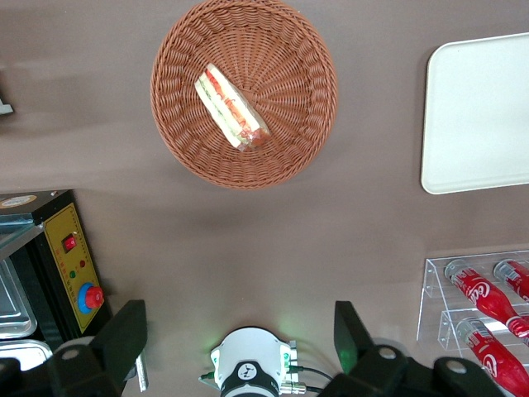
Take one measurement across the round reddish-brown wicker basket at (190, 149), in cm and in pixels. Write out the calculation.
Actual size ≈ 29.1 cm
Opposite edges: (150, 94), (337, 94)
Apparent size = 337 - 150 = 187 px
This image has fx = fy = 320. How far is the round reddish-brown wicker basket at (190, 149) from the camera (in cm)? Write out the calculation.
Distance = focal length · actual size / apparent size = 320 · 29.1 / 187 = 49.8 cm
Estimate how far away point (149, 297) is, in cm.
70.4
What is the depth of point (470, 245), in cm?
67.1
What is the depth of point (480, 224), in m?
0.653
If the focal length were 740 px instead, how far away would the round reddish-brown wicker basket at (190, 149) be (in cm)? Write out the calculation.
Distance = focal length · actual size / apparent size = 740 · 29.1 / 187 = 115.2 cm
